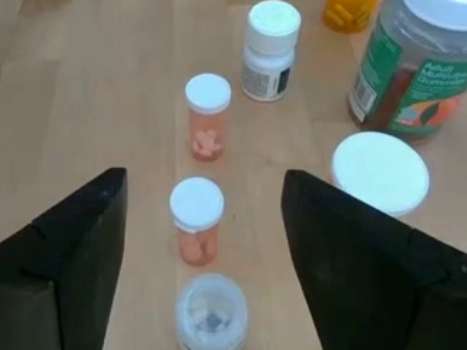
Operator: Say whether the small pink-bodied bottle at [207, 87] appears up or down from the small white-capped bottle at [272, 19] in the image.
Robot: Down.
Operator: In the wrist camera image, which vertical direction is the small pink-bodied bottle at [207, 87] from the small pinkish bottle at [197, 197]? Reply with down or up.
Robot: Up.
Operator: Is a gripper opening of 7 centimeters too small to fit around the small white-capped bottle at [272, 19]?
Robot: Nope.
Operator: As the image shows it, is the small white-capped bottle at [272, 19] left or right of the small pinkish bottle at [197, 197]?
Robot: Right.
Operator: Does the small pink-bodied bottle at [207, 87] have a width above 1 centimeter?
Robot: Yep.
